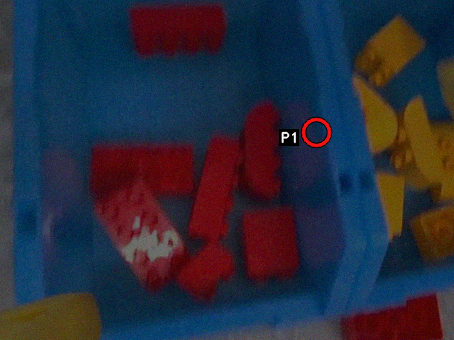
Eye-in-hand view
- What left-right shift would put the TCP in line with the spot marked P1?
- 1.3cm to the right.
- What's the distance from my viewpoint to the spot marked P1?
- ~24.4cm.
